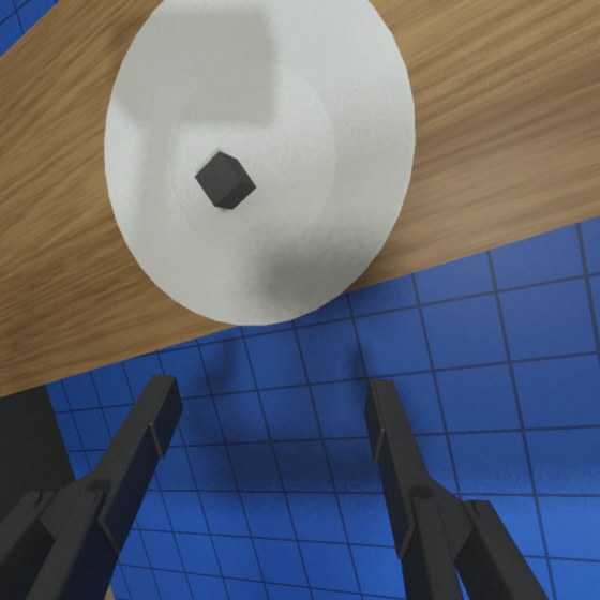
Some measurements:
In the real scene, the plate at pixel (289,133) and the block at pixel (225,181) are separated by 6 centimeters, point to point.
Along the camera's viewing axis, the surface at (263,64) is 23 centimeters out.
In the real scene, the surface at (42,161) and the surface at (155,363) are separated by 22 centimeters, point to point.
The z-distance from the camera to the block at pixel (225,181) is 22 centimeters.
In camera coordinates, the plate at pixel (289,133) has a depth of 23 centimeters.
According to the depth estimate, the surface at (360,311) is 24 centimeters from the camera.
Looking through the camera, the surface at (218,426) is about 30 centimeters away.
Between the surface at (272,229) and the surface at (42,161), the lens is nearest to the surface at (272,229).
